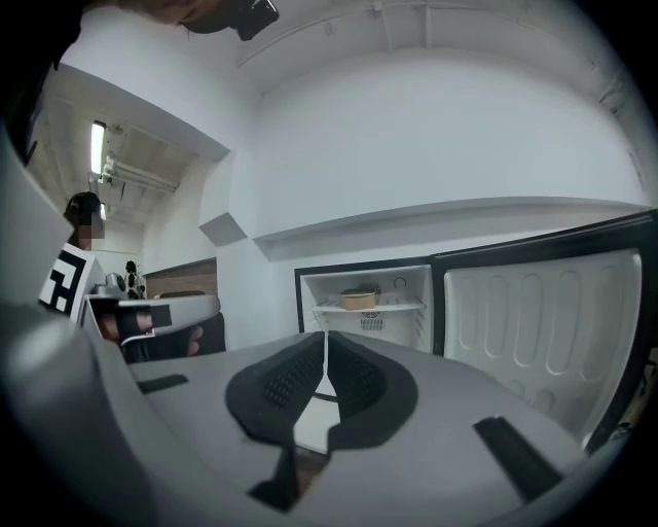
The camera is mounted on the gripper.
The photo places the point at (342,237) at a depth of 36.6in.
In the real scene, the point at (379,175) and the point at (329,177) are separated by 10.7in, point to point.
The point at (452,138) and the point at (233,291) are 64.4in apart.
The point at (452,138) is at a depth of 22.5in.
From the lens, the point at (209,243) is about 48.6in away.
